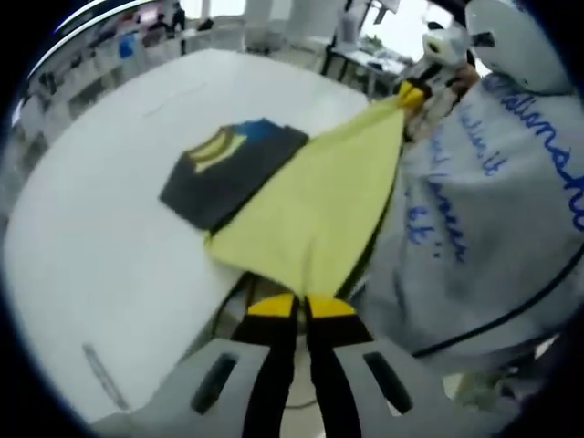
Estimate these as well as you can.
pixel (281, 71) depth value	709 millimetres
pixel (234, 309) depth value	248 millimetres
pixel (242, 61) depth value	733 millimetres
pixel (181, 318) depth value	221 millimetres
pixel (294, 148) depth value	418 millimetres
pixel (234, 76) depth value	620 millimetres
